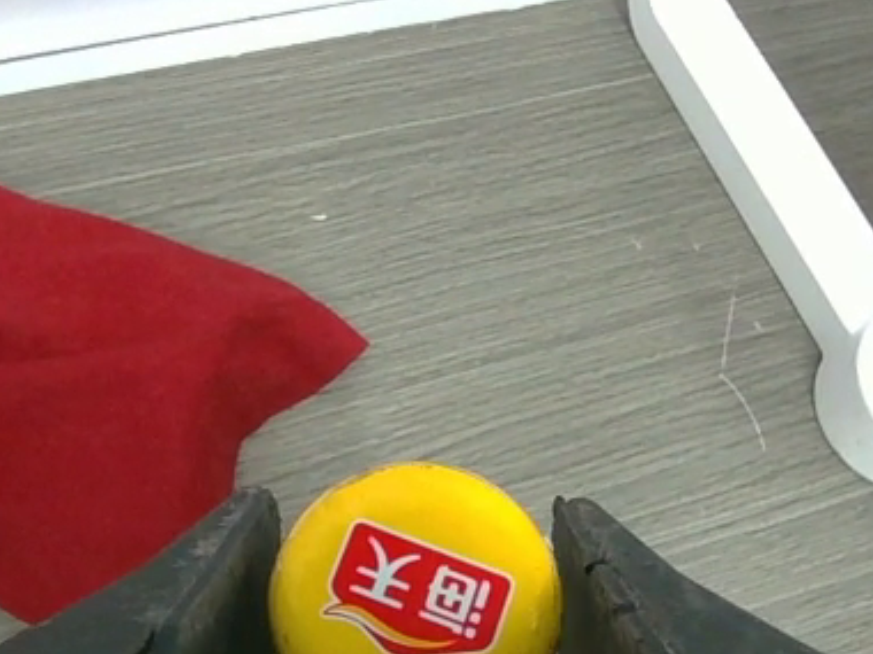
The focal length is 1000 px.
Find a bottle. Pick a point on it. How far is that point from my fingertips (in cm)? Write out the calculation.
Where the fingertips would meet: at (412, 517), depth ≈ 14.9 cm
Bottle: at (412, 588), depth ≈ 10.7 cm
Ahead = object depth − fingertip depth = 10.7 − 14.9 = -4.2 cm
Right of the fingertips ≈ 0.1 cm
Down from the fingertips ≈ 0.3 cm
Total distance = √(ahead² + right² + down²) = √((-4.2)² + 0.1² + 0.3²) = 4.2 cm
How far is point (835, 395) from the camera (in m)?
0.320
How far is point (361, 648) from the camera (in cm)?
10.7
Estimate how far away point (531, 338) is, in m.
0.329
